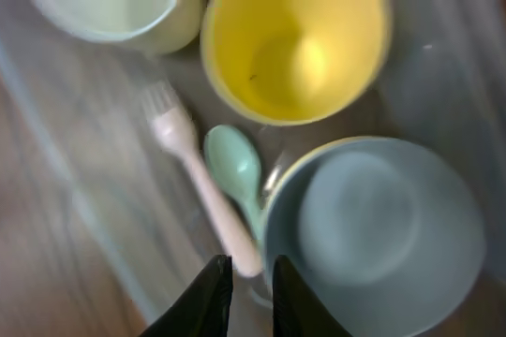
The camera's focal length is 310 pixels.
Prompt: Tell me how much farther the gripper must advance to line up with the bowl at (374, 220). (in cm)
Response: about 10.1 centimeters

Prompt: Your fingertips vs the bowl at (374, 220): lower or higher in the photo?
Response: lower

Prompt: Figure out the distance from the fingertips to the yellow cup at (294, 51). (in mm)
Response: about 158 millimeters

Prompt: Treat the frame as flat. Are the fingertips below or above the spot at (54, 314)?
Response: above

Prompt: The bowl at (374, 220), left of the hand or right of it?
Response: right

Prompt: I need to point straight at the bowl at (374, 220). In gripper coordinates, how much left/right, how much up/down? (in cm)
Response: right: 8.4 centimeters / down: 4.7 centimeters

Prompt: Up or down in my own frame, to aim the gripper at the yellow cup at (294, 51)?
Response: up

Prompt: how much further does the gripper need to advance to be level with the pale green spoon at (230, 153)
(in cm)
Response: about 13.3 centimeters

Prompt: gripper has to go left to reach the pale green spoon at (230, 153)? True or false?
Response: true

